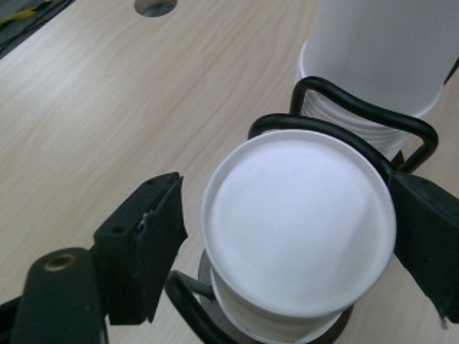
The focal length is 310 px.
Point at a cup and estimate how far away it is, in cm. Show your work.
Location: (299, 214)
Endpoints: (222, 161), (356, 300)
Span in pixels = sqrt((356 - 222)**2 + (300 - 161)**2) = 193 px
Real span ~ 5.7 cm
Depth = focal length * real span / span in pixels = 310 * 5.7 / 193 = 9.2 cm
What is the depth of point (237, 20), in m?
0.338
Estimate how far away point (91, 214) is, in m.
0.246
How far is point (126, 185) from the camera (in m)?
0.256
